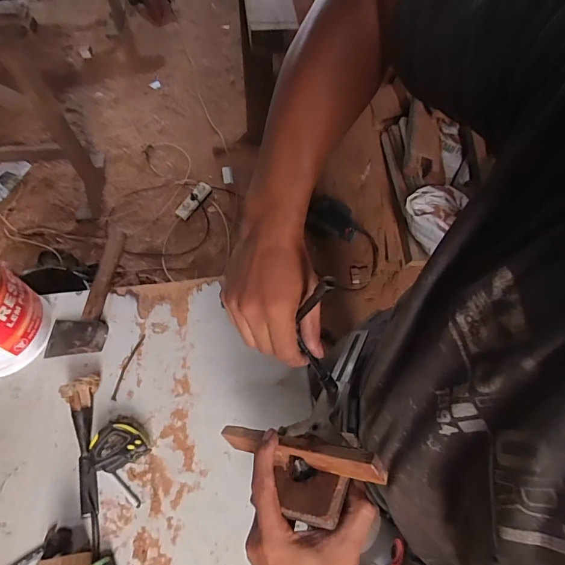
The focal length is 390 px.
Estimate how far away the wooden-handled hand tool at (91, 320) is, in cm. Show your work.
Edge pixels: (114, 227), (71, 355)
Actual size parallel to the image plane ~ 27.3 cm
Apparent size = sqrt((114 - 71)**2 + (355 - 227)**2) = 135 px
Distance = focal length * actual size / apparent size = 390 * 27.3 / 135 = 78.9 cm
